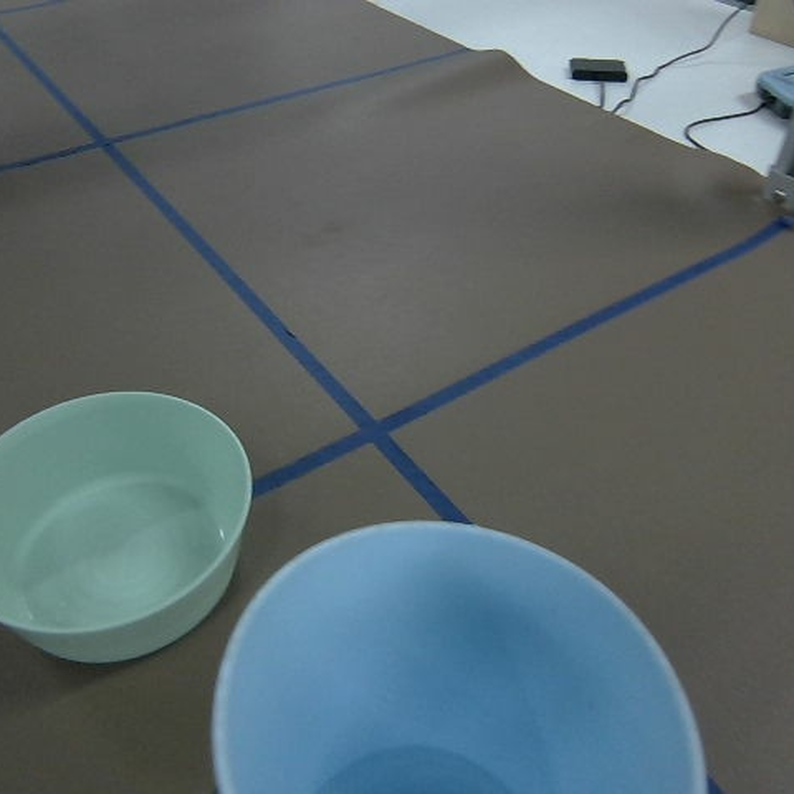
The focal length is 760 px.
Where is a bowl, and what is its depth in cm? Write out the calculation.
Position in the image: (93, 521)
Edges: (61, 655), (125, 393)
Size in the image = √((125 − 61)² + (655 − 393)²) = 270 px
Physical size ≈ 11.8 cm
Distance from the camera = focal length × physical size / size in the image = 760 × 11.8 / 270 = 33.2 cm
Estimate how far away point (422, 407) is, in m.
0.41
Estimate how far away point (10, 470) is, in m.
0.33
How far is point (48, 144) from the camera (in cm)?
63.8
